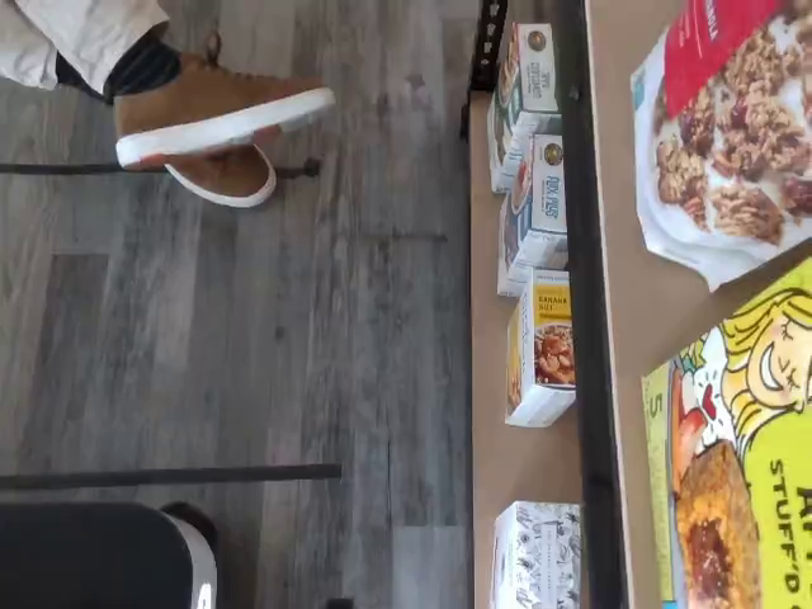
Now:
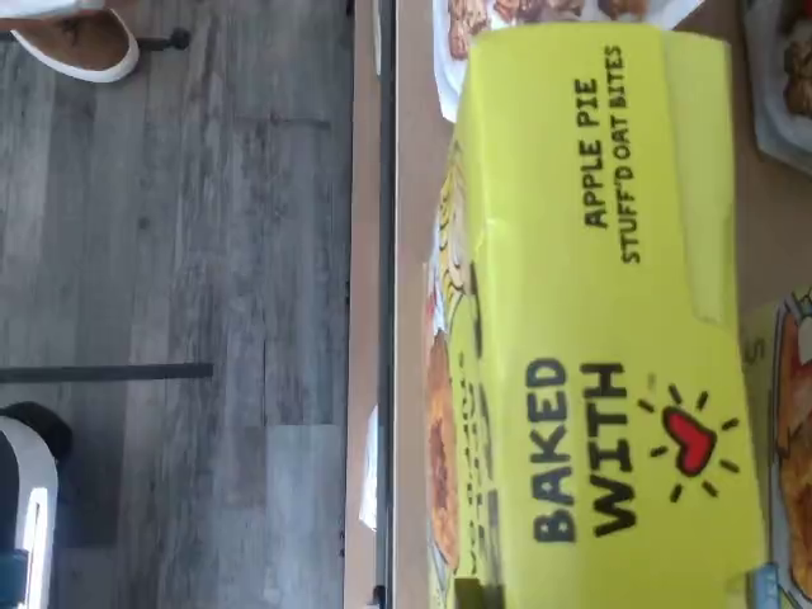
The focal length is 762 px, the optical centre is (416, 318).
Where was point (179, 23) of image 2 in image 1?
[311, 153]
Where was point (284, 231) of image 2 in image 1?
[406, 338]
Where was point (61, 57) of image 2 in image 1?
[209, 187]
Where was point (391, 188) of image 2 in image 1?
[599, 311]
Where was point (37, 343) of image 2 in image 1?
[182, 445]
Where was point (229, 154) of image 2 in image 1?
[355, 268]
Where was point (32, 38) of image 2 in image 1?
[184, 171]
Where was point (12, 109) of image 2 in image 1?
[164, 233]
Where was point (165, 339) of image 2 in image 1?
[298, 441]
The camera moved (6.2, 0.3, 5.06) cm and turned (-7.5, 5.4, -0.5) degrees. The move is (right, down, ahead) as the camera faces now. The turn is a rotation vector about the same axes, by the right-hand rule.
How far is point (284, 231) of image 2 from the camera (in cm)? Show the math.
In image 1: (406, 338)
Lens distortion: small
Without the rotation = (406, 338) rotated by (7.5, -5.4, 0.5) degrees = (334, 237)
Disparity in x = 334 - 284 = 50 px
Pixels from centre = 334 - 416 = -82 px
Depth = (focal length * move right - pixels from centre * move ahead) / disparity = (762 * 6.2 - (-82) * 5.06) / 50 = (4724.4 - (-414.92)) / 50 = 5139.32 / 50 = 102.8 cm
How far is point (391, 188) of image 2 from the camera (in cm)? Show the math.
In image 1: (599, 311)
Lens distortion: small
Without the rotation = (599, 311) rotated by (7.5, -5.4, 0.5) degrees = (526, 213)
Disparity in x = 526 - 391 = 135 px
Pixels from centre = 526 - 416 = 110 px
Depth = (focal length * move right - pixels from centre * move ahead) / disparity = (762 * 6.2 - 110 * 5.06) / 135 = (4724.4 - 556.6) / 135 = 4167.8 / 135 = 30.9 cm
